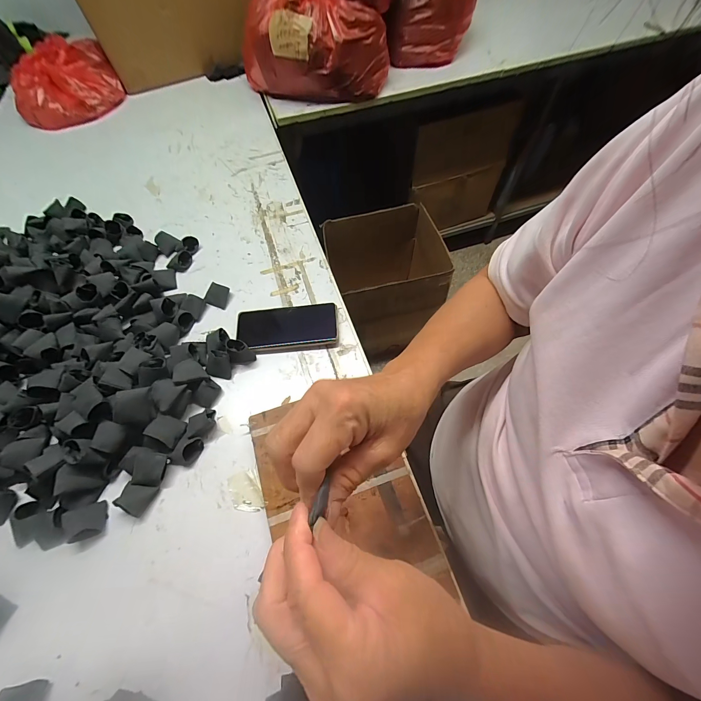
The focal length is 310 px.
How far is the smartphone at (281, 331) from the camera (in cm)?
49.8
